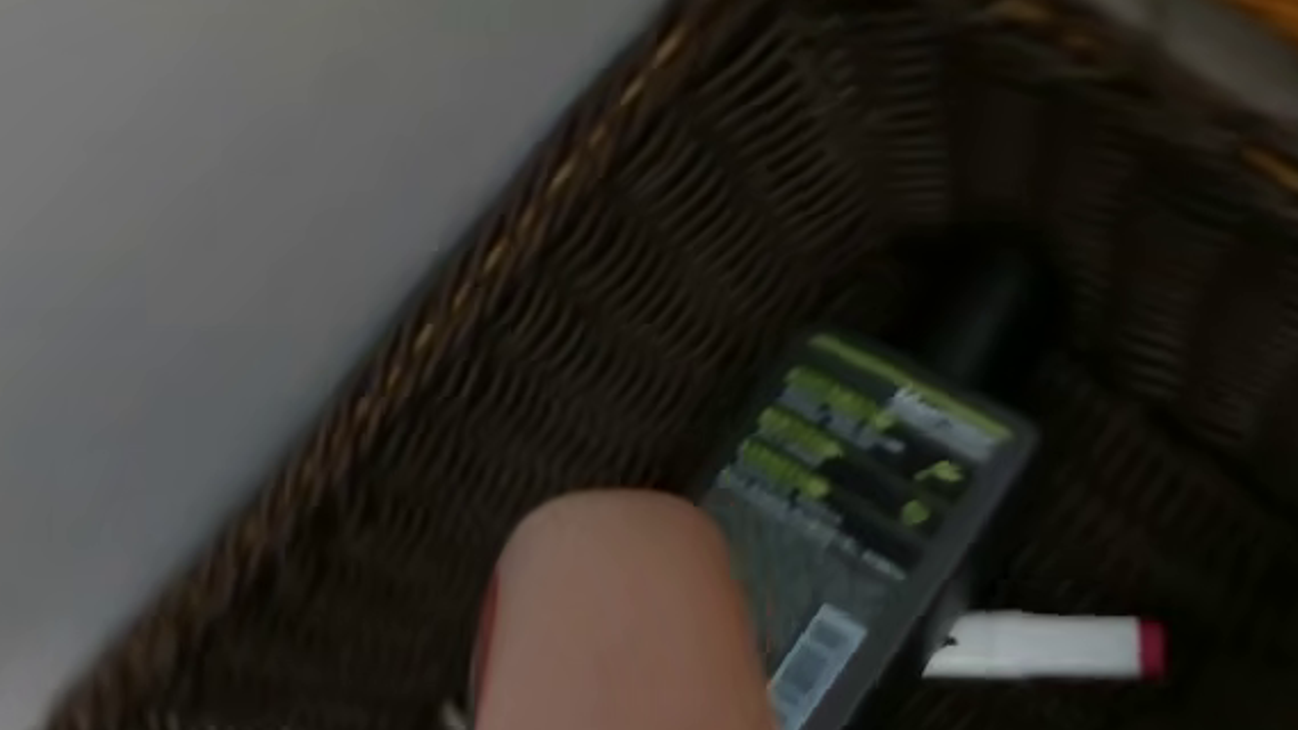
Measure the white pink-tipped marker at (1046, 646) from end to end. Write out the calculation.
True size ≈ 4.8 cm
Opposite edges: (940, 646), (1164, 646)
Apparent size = 1164 - 940 = 224 px
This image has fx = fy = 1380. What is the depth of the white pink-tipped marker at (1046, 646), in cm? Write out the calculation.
Distance = focal length × true size / apparent size = 1380 × 4.8 / 224 = 29.6 cm
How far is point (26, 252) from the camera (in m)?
0.262
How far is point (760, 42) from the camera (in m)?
0.293
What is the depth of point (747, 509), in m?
0.307
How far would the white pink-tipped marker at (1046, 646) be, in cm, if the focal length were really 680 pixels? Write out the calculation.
Distance = focal length × true size / apparent size = 680 × 4.8 / 224 = 14.6 cm
